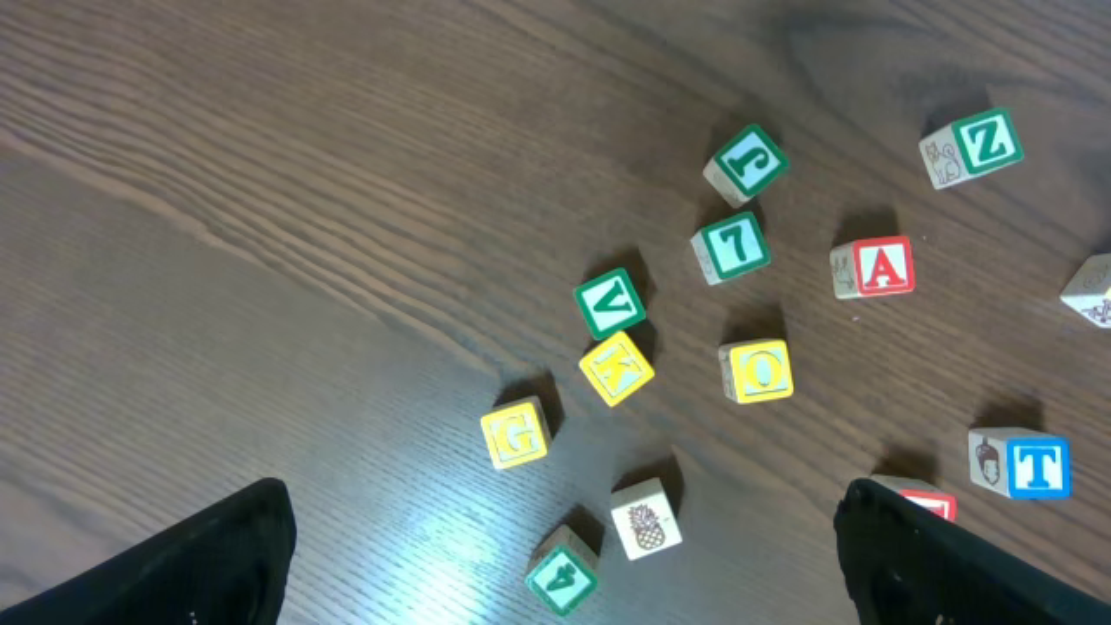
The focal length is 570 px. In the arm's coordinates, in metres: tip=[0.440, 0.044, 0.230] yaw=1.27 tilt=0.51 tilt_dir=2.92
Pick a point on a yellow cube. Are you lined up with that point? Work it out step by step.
Yellow cube: pixel (618, 372)
Spot straight below the gripper: (573, 391)
Offset right in the picture ≈ 0.024 m
Offset up in the picture ≈ 0.014 m
Picture right, in the arm's axes = (cos(yaw), sin(yaw)) = (cos(1.27), sin(1.27)) = (0.296, 0.955)
Picture up, in the arm's axes = (-sin(yaw), cos(yaw)) = (-0.955, 0.296)
Move = offset right × picture right + offset up × picture up = 0.024 × (0.296, 0.955) + 0.014 × (-0.955, 0.296) = (-0.006, 0.027) m
Target = tip + move = (0.440, 0.044) + (-0.006, 0.027) = (0.434, 0.071) m
Distance to move = √((-0.006)² + 0.027²) = 0.028 m
Lined up (within 0.02 m)? 0.028 ≥ 0.02, so no
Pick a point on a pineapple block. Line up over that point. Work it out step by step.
Pineapple block: pixel (643, 513)
Spot straight below the gripper: (573, 391)
Offset right in the picture ≈ 0.038 m
Offset up in the picture ≈ -0.061 m
Picture right, in the arm's axes = (cos(yaw), sin(yaw)) = (cos(1.27), sin(1.27)) = (0.296, 0.955)
Picture up, in the arm's axes = (-sin(yaw), cos(yaw)) = (-0.955, 0.296)
Move = offset right × picture right + offset up × picture up = 0.038 × (0.296, 0.955) + (-0.061) × (-0.955, 0.296) = (0.070, 0.018) m
Target = tip + move = (0.440, 0.044) + (0.070, 0.018) = (0.510, 0.062) m
Distance to move = √(0.070² + 0.018²) = 0.072 m
Lined up to begin with (within 0.02 m)? 0.072 ≥ 0.02, so no
